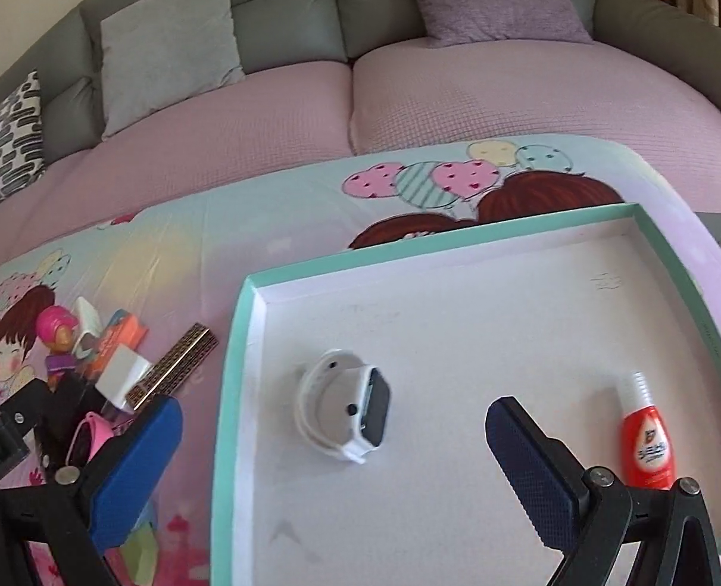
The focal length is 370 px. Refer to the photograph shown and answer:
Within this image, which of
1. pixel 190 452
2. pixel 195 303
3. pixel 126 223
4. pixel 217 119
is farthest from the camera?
pixel 217 119

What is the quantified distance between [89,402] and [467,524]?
0.866ft

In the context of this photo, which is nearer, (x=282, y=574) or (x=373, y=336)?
(x=282, y=574)

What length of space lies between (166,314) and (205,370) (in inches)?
3.00

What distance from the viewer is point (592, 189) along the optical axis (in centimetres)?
26.4

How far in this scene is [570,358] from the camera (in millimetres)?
185

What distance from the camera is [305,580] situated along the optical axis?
0.142 metres

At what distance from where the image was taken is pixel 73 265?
357 mm

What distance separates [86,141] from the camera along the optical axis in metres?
0.842

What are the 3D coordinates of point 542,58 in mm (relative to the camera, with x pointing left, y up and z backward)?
(-338, 418, -501)

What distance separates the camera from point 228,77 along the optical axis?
0.677 m

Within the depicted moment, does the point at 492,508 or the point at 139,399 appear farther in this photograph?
the point at 139,399

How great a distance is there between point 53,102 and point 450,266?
1321 mm

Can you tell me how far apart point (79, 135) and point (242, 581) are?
4.085 ft

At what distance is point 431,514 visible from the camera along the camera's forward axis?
6.06 inches

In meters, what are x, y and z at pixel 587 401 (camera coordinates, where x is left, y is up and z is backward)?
(-0.126, -0.059, -0.168)

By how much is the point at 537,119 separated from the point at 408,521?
0.453 m

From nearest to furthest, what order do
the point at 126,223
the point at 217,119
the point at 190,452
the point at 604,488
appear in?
1. the point at 604,488
2. the point at 190,452
3. the point at 126,223
4. the point at 217,119

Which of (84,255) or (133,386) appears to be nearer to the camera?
(133,386)

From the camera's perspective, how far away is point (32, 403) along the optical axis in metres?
0.115

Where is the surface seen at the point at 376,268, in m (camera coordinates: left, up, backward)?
(-0.011, 0.016, -0.238)

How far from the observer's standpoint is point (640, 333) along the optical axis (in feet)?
0.590

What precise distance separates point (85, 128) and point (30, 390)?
113.6 cm
